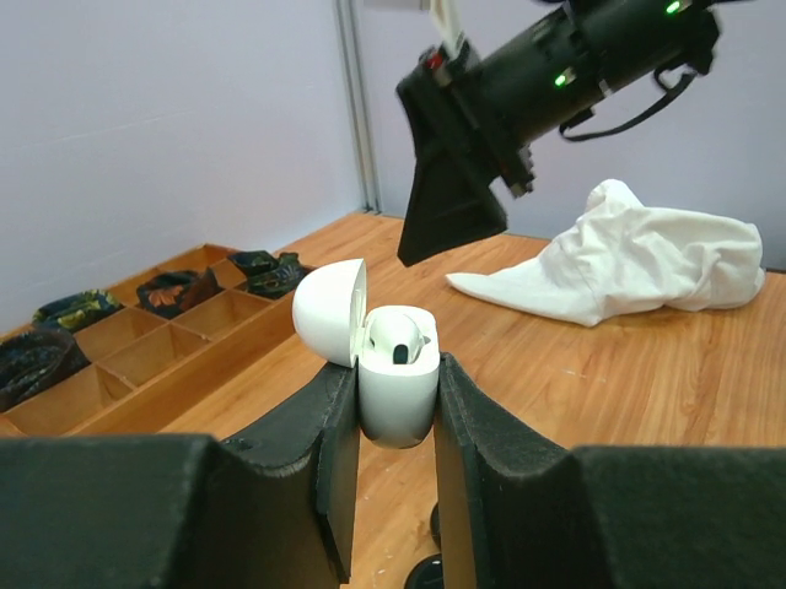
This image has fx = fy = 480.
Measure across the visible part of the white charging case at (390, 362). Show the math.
True span ~ 4.9 cm
Edges: (325, 265), (432, 424)
Span in pixels = sqrt((432 - 325)**2 + (424 - 265)**2) = 192 px
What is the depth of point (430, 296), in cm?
61.6
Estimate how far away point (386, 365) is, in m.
0.11
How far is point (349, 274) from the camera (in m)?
0.12
